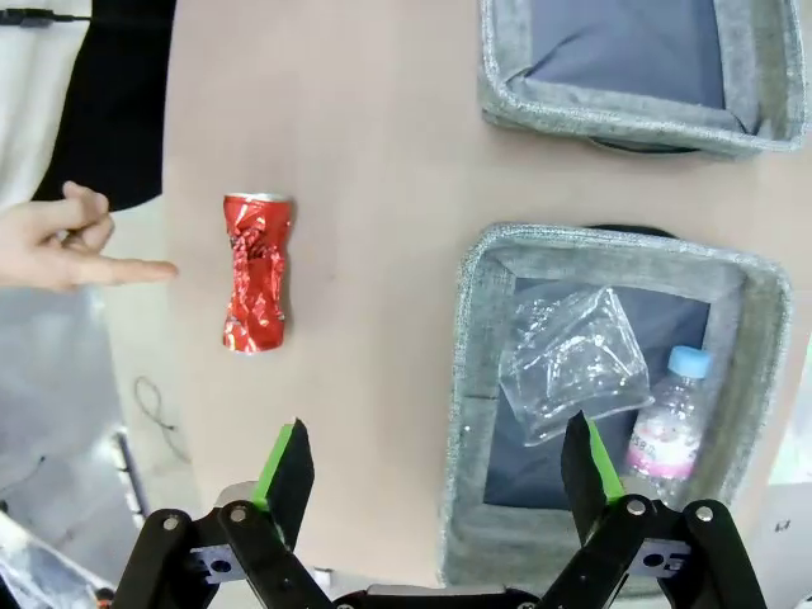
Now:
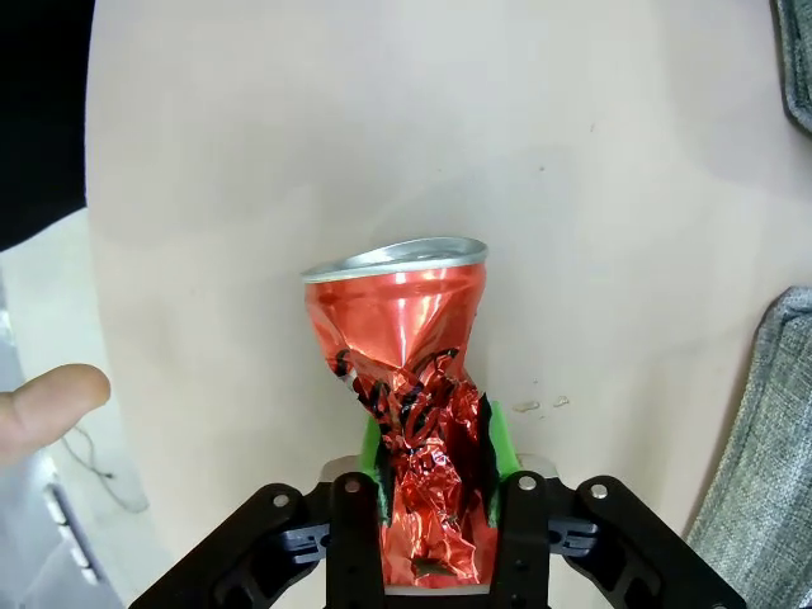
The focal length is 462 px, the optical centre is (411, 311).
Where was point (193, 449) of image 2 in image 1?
[195, 293]
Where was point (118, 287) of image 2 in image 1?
[174, 218]
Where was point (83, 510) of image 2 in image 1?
[143, 458]
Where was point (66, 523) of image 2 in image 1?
[126, 469]
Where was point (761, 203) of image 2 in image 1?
[459, 173]
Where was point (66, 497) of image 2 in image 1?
[130, 446]
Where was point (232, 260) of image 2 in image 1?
[217, 207]
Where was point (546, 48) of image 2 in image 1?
[332, 115]
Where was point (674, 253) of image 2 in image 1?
[397, 202]
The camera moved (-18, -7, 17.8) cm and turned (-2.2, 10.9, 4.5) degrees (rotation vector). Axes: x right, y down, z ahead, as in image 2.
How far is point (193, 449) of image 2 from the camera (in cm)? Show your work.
In image 1: (195, 293)
Lens distortion: too large to triangulate
Depth: about 17.1 cm
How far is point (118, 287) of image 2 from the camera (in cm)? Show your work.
In image 1: (174, 218)
Lens distortion: too large to triangulate
Depth: about 15.1 cm
